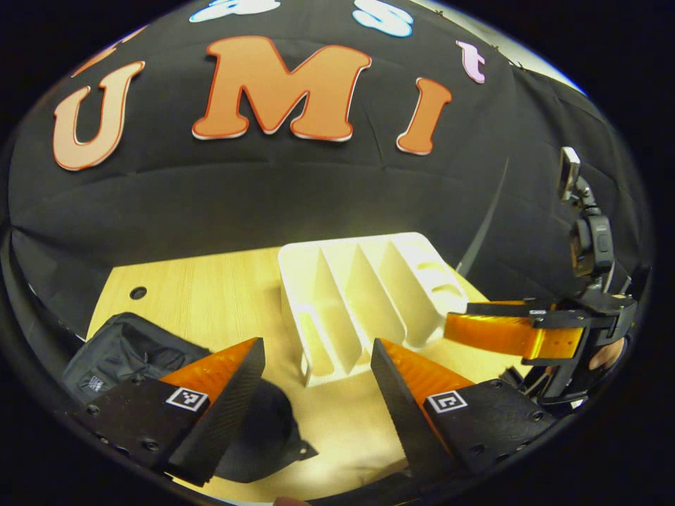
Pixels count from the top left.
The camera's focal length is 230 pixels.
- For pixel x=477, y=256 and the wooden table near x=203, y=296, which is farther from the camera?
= pixel x=477, y=256
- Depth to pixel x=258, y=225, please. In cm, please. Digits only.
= 63
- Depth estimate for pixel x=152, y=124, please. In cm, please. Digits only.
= 29
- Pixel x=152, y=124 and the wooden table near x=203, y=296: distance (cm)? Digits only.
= 52
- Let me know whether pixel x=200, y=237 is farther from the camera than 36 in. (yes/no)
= no
